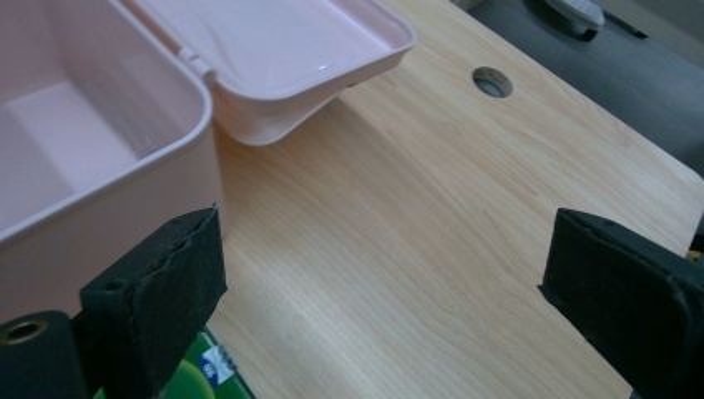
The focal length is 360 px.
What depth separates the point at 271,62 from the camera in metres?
0.231

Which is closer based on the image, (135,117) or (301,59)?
(301,59)

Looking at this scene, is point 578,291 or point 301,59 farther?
point 301,59

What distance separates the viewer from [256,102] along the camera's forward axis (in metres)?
0.185

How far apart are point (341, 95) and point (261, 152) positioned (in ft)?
0.338

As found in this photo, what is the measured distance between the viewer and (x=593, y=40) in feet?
5.016

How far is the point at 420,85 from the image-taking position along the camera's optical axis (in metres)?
0.384

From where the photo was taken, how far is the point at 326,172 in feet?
1.013

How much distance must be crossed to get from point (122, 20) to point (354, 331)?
9.10 inches

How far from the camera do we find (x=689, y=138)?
130.8 cm

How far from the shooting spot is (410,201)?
309mm

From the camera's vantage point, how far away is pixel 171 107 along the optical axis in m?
0.209

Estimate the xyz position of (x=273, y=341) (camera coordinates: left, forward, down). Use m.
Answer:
(0.051, 0.235, 0.093)

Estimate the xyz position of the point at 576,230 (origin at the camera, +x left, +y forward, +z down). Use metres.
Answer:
(-0.051, 0.081, 0.007)

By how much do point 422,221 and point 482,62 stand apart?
23.9 cm

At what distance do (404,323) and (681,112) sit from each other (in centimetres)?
172.8

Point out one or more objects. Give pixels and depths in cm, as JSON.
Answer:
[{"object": "box wall", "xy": [100, 167], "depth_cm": 27.3}]

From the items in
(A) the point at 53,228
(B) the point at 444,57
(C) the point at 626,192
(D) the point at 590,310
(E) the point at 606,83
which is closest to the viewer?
(D) the point at 590,310
